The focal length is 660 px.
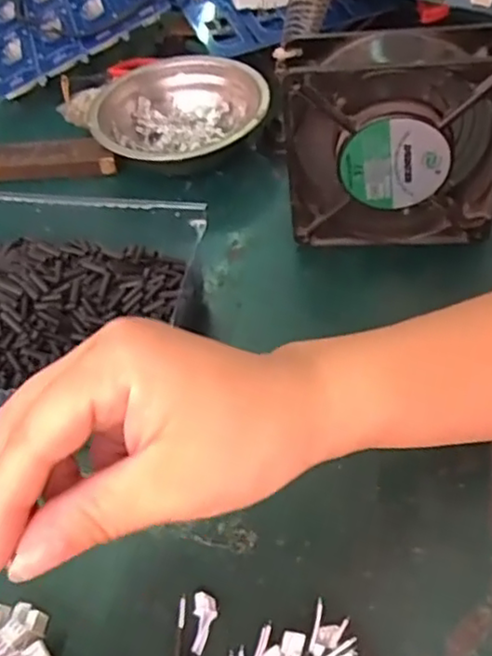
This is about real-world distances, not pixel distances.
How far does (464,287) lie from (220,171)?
193mm

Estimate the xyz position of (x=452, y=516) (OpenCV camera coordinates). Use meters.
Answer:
(0.091, 0.083, 0.291)

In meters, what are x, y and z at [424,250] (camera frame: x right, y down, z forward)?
(0.111, -0.048, 0.406)

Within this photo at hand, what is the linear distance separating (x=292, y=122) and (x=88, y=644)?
267 mm

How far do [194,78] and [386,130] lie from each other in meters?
0.225

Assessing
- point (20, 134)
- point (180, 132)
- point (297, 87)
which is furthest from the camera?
point (20, 134)

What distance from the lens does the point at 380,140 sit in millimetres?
350

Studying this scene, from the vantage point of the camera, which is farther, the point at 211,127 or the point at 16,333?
the point at 211,127

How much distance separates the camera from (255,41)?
0.524 metres

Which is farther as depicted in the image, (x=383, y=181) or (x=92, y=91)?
(x=92, y=91)

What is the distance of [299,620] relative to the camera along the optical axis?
10.65 inches

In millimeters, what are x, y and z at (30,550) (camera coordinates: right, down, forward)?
(-67, 69, 207)

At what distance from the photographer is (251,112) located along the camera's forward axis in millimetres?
489

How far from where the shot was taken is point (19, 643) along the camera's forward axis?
0.252m

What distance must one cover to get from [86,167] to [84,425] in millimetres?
321

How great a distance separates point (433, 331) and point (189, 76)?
13.26 inches

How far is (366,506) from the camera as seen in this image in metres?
0.299

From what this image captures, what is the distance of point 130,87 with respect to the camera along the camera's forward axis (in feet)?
1.658

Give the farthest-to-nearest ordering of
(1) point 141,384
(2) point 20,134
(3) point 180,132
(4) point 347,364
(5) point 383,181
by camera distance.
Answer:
1. (2) point 20,134
2. (3) point 180,132
3. (5) point 383,181
4. (4) point 347,364
5. (1) point 141,384

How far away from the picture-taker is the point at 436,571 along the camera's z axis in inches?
10.90

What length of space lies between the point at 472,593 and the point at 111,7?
53.7 cm

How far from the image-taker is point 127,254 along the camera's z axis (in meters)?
0.372

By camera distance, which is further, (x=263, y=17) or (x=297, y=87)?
(x=263, y=17)
